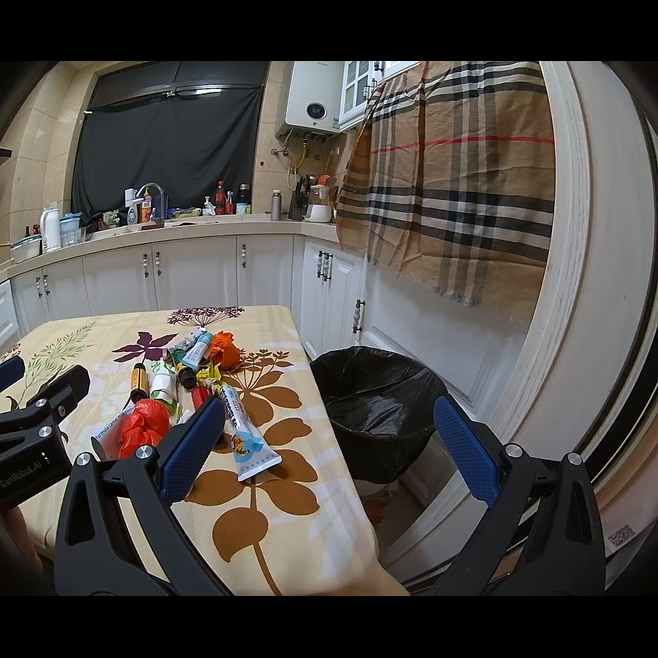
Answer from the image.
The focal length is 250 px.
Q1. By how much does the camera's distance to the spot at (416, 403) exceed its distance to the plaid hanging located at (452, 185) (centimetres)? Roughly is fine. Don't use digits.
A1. ten centimetres

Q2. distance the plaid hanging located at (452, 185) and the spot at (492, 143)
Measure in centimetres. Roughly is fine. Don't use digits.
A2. twelve centimetres

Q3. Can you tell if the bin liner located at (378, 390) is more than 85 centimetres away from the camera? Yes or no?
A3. no

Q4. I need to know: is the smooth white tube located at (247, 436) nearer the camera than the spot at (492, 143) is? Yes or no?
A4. yes

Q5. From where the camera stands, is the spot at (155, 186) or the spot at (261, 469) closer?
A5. the spot at (261, 469)

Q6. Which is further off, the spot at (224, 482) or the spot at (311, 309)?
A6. the spot at (311, 309)

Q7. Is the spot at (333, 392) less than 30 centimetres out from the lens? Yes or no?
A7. no

